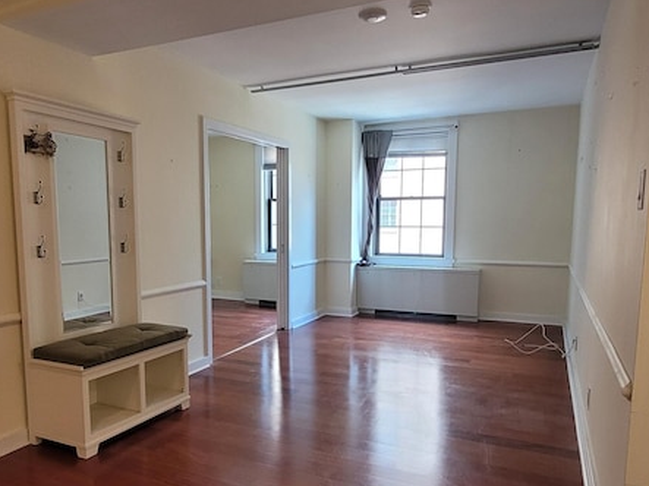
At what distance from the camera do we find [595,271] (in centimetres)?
297

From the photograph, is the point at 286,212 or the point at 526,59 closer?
the point at 526,59

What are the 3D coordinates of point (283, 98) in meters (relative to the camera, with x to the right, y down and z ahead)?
(-0.45, -1.54, 5.39)

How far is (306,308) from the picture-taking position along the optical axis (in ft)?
20.8

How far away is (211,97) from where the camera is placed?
434cm

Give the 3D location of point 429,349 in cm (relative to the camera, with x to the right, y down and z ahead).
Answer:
(107, 110, 504)

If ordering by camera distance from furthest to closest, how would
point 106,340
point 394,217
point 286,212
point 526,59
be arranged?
point 394,217 > point 286,212 > point 526,59 > point 106,340

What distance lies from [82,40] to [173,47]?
922mm

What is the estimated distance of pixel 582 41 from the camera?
12.2 ft

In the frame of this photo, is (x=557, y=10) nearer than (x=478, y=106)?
Yes

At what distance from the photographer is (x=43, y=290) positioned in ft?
9.24

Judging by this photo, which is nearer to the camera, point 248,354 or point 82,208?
point 82,208

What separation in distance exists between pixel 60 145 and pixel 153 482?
6.69 ft

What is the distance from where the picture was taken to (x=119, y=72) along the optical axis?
135 inches

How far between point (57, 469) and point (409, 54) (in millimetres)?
3686

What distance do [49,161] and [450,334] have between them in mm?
4473

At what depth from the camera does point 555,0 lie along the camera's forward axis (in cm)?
306

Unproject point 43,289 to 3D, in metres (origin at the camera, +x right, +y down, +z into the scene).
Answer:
(-1.68, 0.28, 2.82)

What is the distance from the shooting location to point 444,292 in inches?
254

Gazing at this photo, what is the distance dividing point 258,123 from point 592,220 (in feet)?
10.4

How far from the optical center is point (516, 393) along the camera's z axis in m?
3.75

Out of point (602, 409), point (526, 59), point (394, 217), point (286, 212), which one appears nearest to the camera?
point (602, 409)

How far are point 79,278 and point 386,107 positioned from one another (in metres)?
4.04
